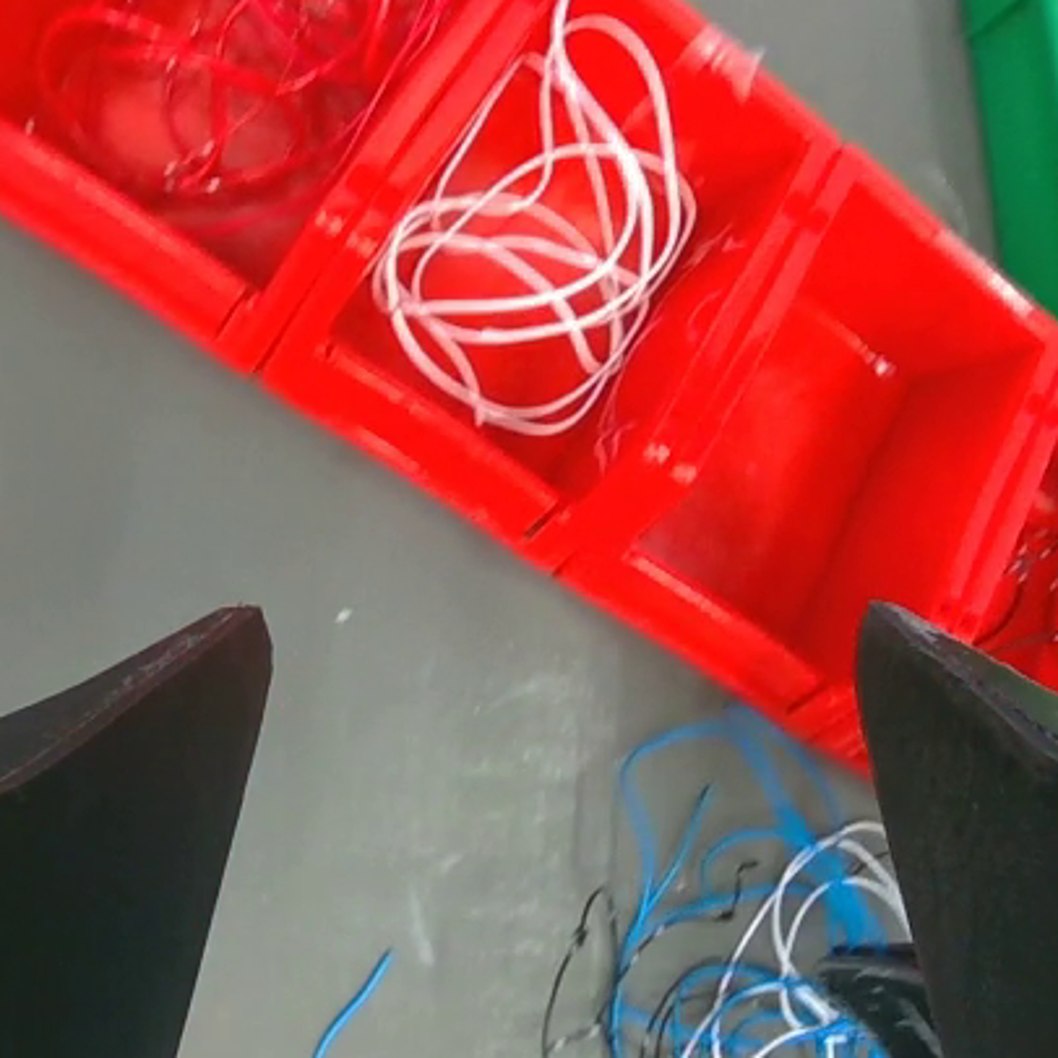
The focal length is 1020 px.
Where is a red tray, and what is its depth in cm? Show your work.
Position in the image: (483, 486)
Endpoints: (423, 482), (712, 30)
Apparent size = √((712 − 423)² + (482 − 30)²) = 536 px
Actual size ≈ 18.2 cm
Depth = focal length × actual size ÷ apparent size = 1020 × 18.2 ÷ 536 = 34.6 cm
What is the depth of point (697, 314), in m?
0.356
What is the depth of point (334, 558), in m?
0.363
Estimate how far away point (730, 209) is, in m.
0.394
